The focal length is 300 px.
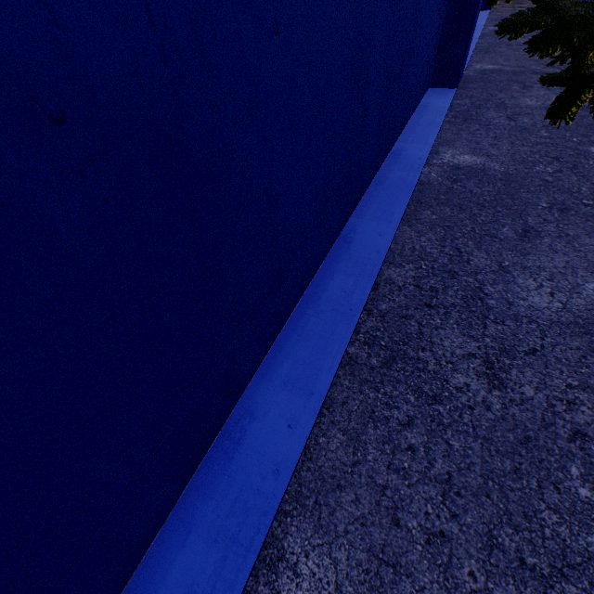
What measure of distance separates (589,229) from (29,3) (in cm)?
396

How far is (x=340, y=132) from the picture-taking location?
2.24m

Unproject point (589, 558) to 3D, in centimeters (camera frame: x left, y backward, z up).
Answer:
(-133, -135, -119)

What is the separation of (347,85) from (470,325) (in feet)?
6.42

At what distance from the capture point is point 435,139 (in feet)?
14.4

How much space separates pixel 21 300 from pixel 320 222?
6.51 feet

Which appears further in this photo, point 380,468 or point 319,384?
point 319,384

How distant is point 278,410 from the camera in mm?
1874

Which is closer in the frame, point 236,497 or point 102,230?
point 102,230

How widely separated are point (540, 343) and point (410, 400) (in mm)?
1044

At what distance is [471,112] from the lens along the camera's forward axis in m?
4.94

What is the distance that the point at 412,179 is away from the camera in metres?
3.59

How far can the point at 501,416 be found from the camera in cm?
178

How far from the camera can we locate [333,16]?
1669 millimetres

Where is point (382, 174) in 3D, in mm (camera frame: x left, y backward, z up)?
(-1079, -3732, 1534)

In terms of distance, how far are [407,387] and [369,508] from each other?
73 centimetres

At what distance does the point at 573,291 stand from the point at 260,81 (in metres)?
2.71

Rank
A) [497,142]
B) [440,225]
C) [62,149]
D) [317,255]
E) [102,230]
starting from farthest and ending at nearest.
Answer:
1. [497,142]
2. [440,225]
3. [317,255]
4. [102,230]
5. [62,149]

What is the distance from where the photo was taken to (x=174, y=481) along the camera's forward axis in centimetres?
151

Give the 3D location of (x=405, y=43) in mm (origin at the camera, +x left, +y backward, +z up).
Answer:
(-1178, -3236, 2766)

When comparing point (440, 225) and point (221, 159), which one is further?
point (440, 225)

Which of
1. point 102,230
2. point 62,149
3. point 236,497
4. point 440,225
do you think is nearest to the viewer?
point 62,149

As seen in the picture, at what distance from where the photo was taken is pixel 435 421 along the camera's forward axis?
179cm
